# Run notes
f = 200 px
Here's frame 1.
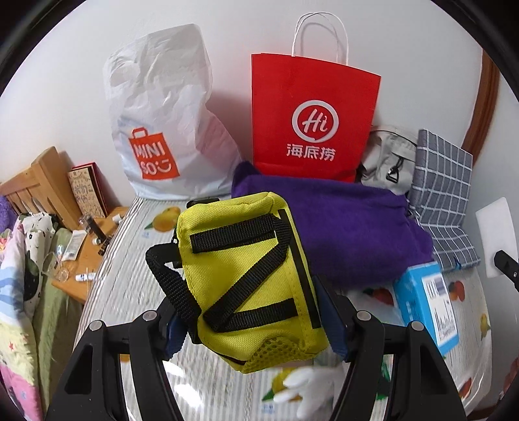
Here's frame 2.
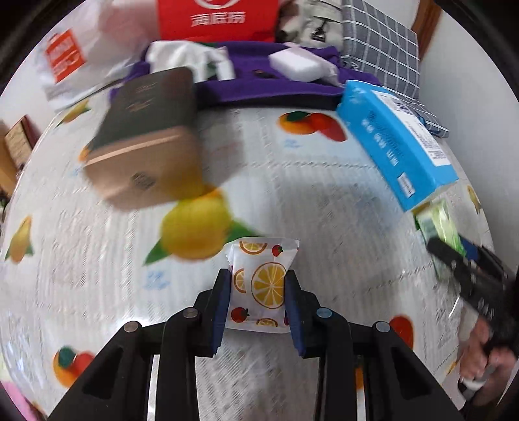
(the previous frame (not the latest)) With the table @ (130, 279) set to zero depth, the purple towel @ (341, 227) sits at 74 millimetres.
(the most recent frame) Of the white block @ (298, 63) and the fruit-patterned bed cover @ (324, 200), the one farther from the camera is the white block.
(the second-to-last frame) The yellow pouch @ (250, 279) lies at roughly 99 millimetres from the camera.
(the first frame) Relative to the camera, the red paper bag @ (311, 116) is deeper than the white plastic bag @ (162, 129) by 61 millimetres.
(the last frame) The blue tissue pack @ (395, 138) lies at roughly 143 millimetres from the camera.
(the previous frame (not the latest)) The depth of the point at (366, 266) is 296 millimetres.
